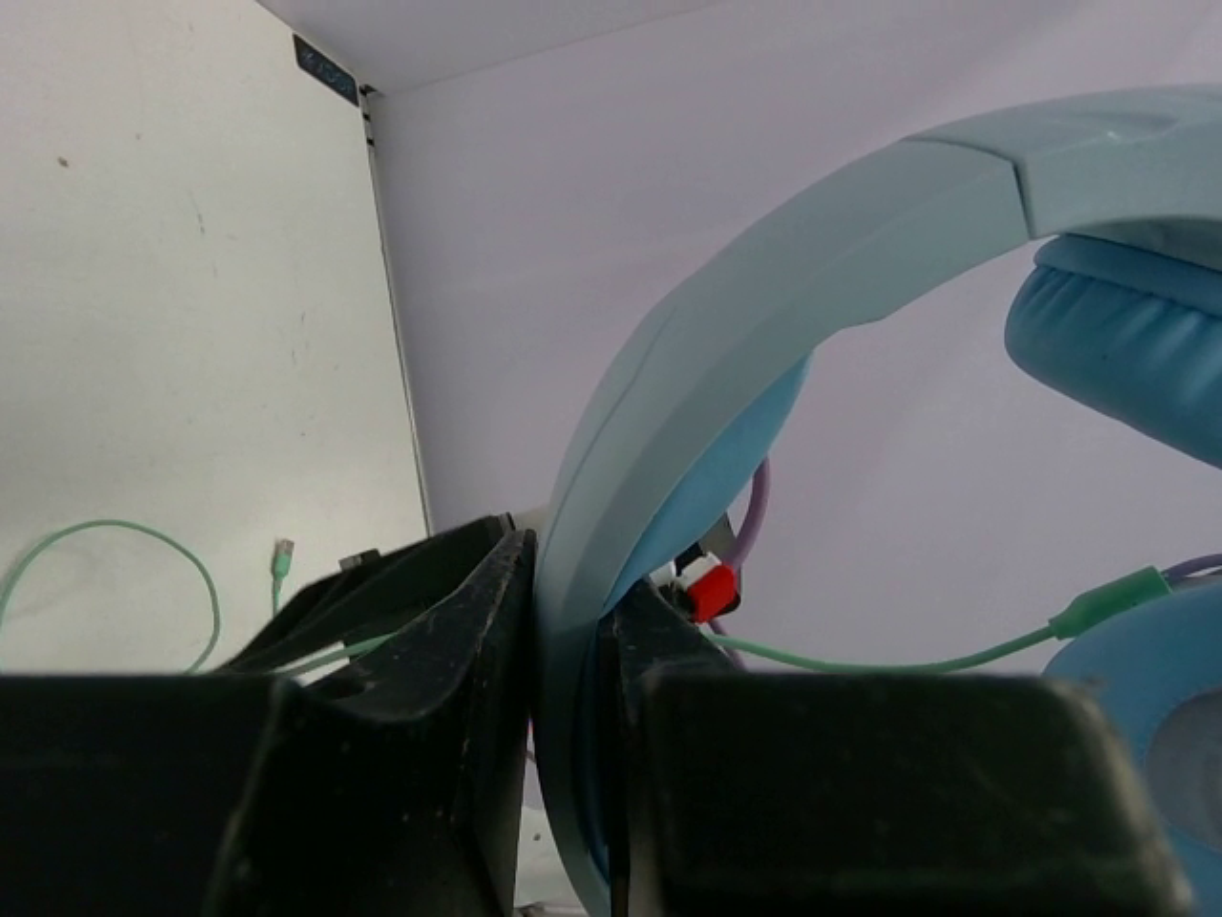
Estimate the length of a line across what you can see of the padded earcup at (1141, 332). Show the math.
True span ≈ 2.3 cm
Edges: (1104, 411), (1176, 259)
Apparent span = √((1176 - 1104)² + (411 - 259)²) = 168 px
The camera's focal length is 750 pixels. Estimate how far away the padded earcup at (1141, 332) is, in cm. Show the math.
Depth = focal length · true span / apparent span = 750 · 2.3 / 168 = 10.3 cm
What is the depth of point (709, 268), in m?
0.103
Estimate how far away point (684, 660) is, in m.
0.083
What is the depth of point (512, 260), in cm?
88.2
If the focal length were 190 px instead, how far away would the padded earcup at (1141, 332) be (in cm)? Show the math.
Depth = focal length · true span / apparent span = 190 · 2.3 / 168 = 2.6 cm
